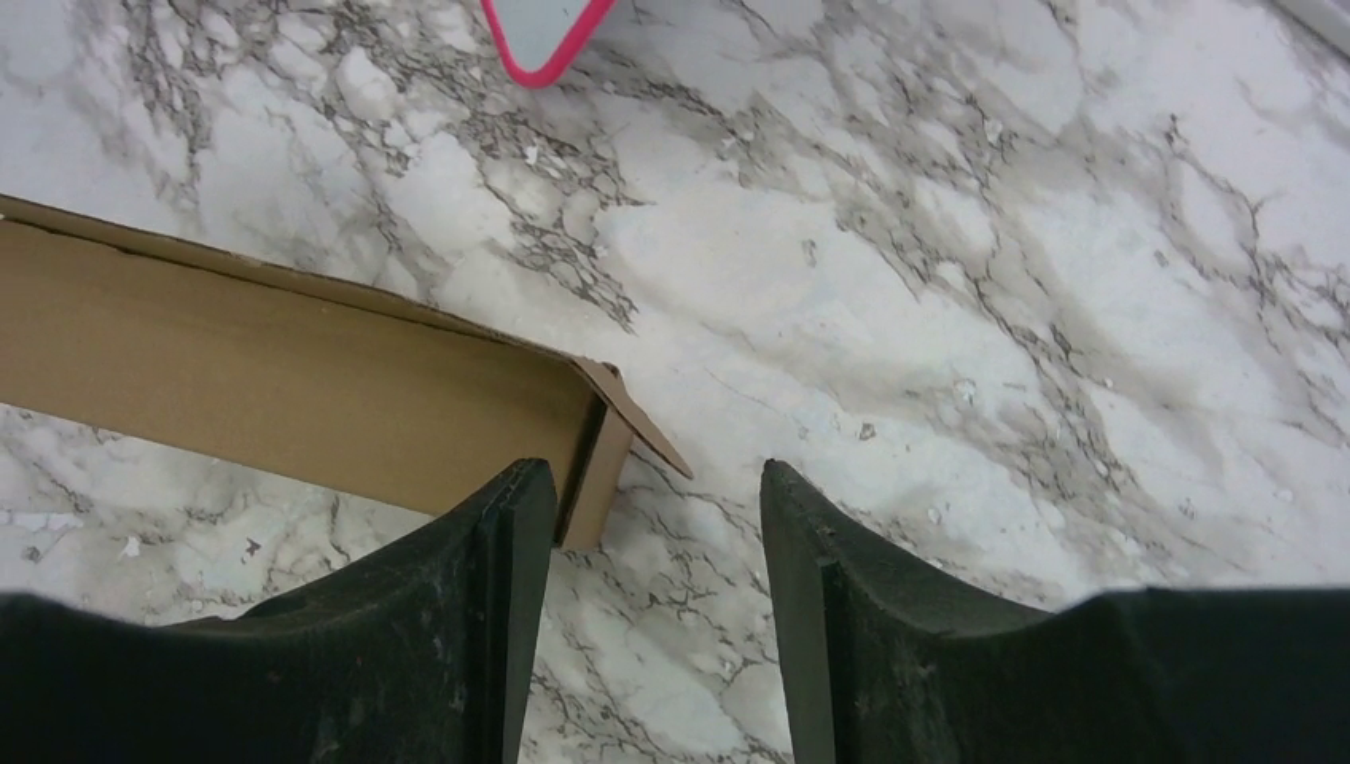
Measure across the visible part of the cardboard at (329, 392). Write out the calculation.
True size ≈ 5.3 cm
Opposite edges: (307, 480), (358, 285)
Size in the image = √((358 - 307)² + (480 - 285)²) = 202 px
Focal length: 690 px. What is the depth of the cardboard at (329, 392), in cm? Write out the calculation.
Distance from the camera = focal length × true size / size in the image = 690 × 5.3 / 202 = 18.1 cm
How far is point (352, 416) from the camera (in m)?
0.181
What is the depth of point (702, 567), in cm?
26.4
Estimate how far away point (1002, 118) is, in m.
0.308
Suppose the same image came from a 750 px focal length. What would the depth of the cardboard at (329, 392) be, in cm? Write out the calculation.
Distance from the camera = focal length × true size / size in the image = 750 × 5.3 / 202 = 19.7 cm
